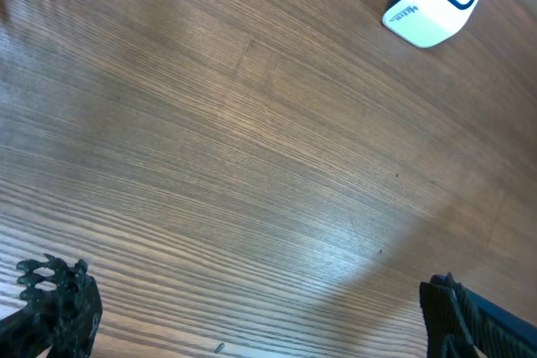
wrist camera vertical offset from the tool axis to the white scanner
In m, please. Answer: 0.074 m up
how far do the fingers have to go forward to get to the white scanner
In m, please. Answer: About 0.364 m
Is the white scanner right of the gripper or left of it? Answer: Right
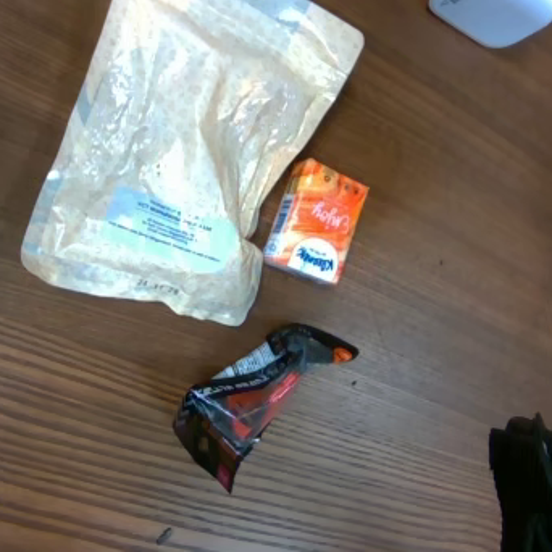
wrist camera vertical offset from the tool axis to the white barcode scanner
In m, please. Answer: 0.075 m up
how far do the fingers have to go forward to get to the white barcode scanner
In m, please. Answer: About 0.363 m
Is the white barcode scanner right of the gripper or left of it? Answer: Right
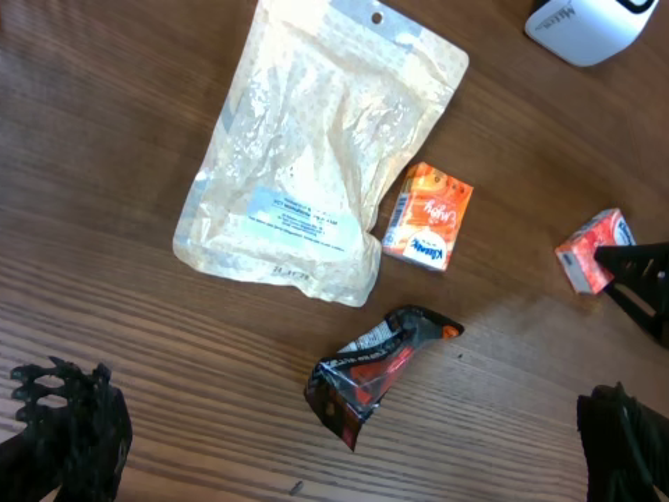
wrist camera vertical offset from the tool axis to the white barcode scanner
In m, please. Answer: 0.075 m up
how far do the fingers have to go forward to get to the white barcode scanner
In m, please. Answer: About 0.363 m
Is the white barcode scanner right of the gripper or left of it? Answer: Right
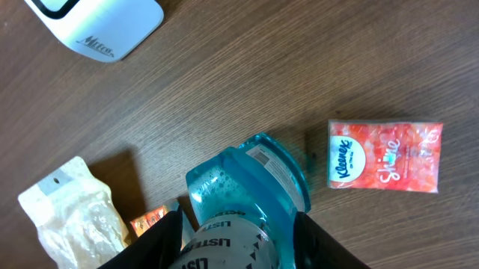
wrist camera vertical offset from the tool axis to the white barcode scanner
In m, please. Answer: 0.069 m up
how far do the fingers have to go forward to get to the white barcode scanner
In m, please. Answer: About 0.164 m
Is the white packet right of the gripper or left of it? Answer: Left
